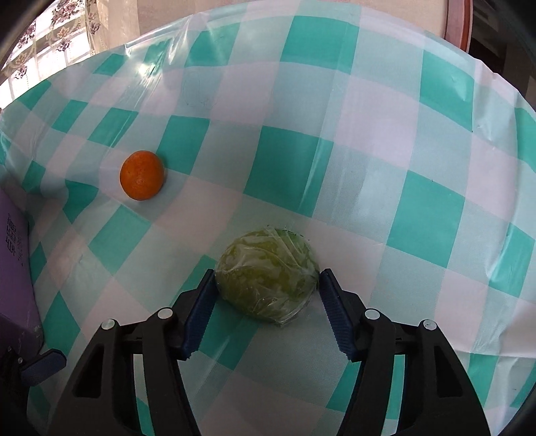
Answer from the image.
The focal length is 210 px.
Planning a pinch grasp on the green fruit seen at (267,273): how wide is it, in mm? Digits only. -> 51
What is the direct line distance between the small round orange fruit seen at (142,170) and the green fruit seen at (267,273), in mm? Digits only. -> 133
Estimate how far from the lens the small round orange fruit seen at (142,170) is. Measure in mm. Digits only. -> 144
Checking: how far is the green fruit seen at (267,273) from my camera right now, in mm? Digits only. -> 96
